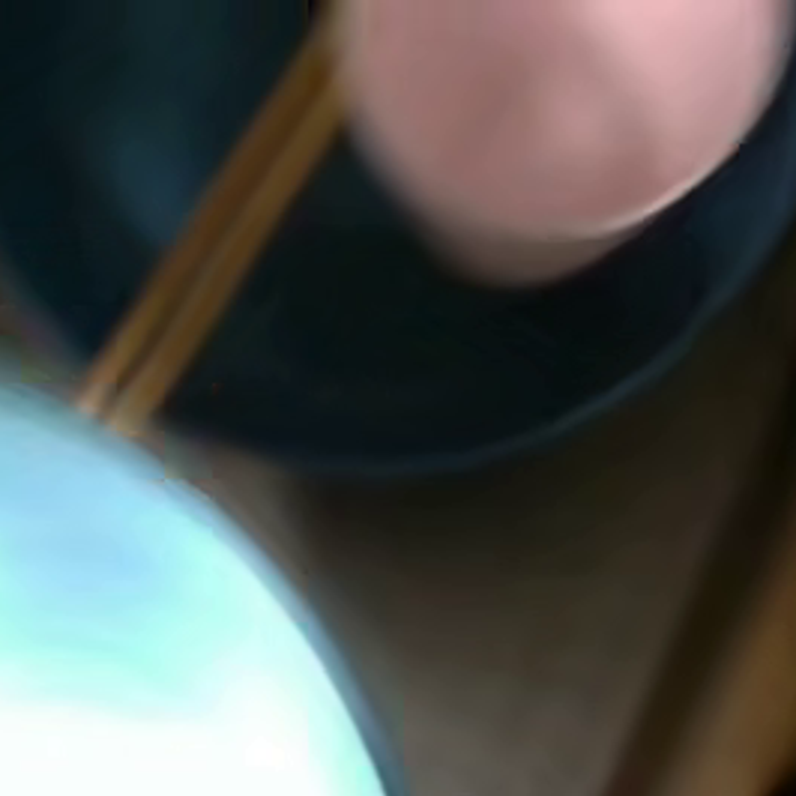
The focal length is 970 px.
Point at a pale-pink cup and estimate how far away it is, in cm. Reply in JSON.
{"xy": [546, 109], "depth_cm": 17.2}
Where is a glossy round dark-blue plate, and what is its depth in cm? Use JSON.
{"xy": [387, 369], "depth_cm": 23.8}
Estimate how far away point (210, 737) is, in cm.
12.9
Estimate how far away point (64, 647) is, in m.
0.130
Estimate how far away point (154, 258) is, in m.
0.258
